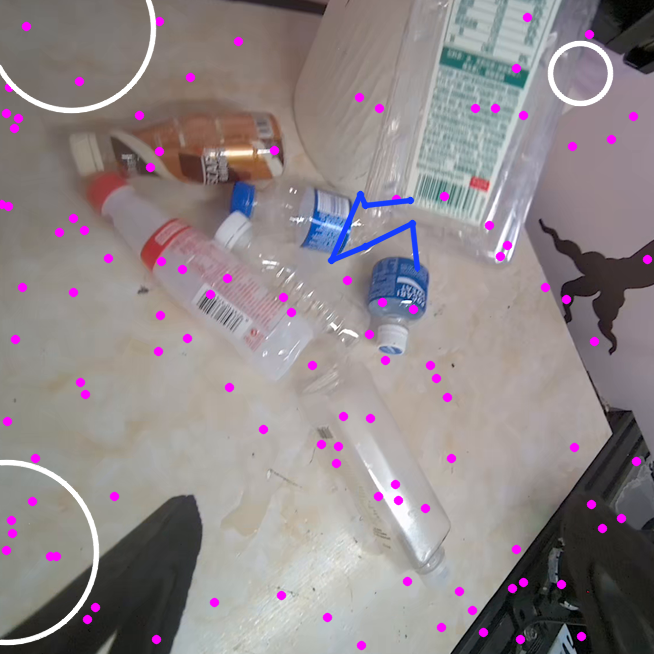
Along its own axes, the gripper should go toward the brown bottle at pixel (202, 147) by 145 millimetres left and 47 millimetres up.
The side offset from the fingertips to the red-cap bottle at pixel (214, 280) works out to 125 millimetres left.
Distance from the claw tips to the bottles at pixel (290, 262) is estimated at 335 millimetres.
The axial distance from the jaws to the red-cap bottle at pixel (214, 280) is 216 millimetres.
